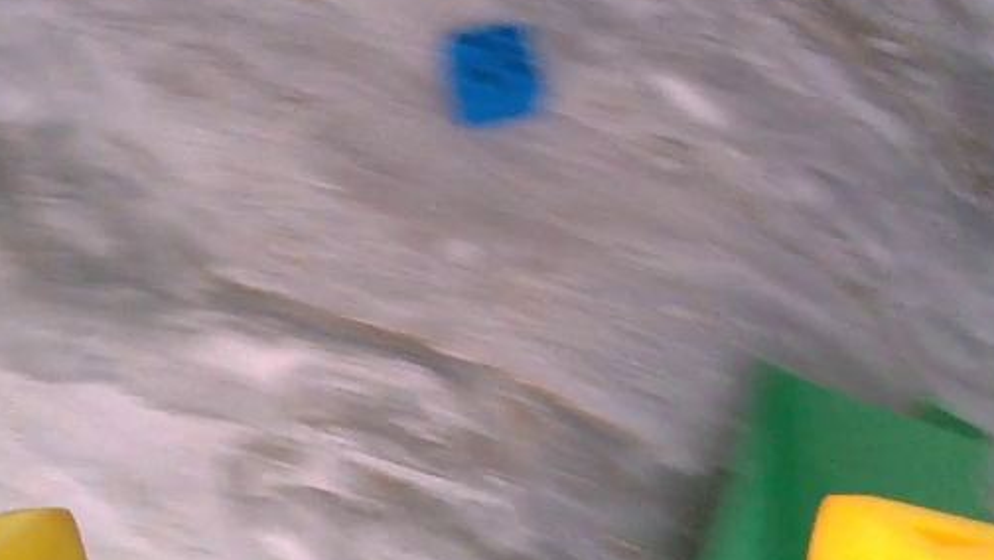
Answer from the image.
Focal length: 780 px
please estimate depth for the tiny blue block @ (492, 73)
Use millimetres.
287
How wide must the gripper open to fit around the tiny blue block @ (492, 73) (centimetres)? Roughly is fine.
4
